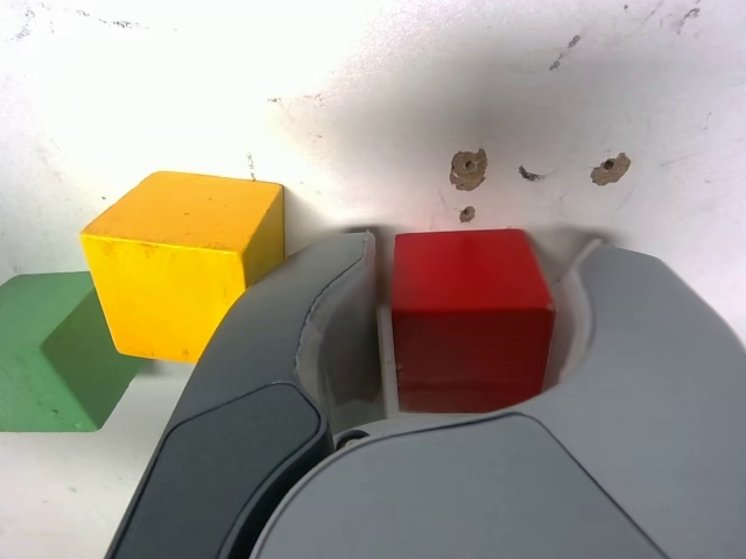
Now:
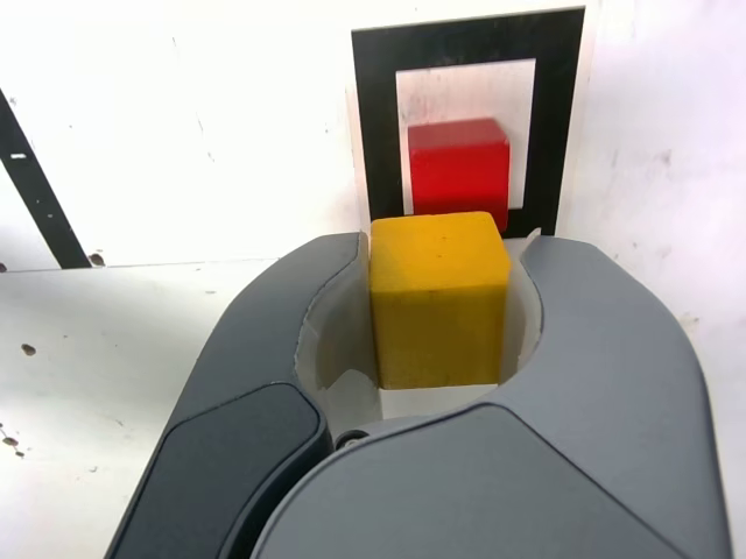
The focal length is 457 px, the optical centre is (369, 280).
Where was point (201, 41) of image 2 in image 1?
out of view
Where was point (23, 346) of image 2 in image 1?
out of view
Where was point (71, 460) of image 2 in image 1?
out of view
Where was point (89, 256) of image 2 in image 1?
out of view
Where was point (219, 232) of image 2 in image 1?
out of view
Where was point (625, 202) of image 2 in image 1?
out of view
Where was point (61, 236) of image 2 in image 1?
out of view
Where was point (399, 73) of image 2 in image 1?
out of view
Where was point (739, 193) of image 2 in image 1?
out of view
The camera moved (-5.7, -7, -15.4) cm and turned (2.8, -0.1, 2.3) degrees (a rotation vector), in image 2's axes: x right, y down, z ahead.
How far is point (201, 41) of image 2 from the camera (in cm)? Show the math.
In image 1: out of view, so can't triangulate
Estimated depth: about 20.1 cm
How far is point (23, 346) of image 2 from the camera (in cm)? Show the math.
In image 1: out of view, so can't triangulate
Estimated depth: about 30.9 cm
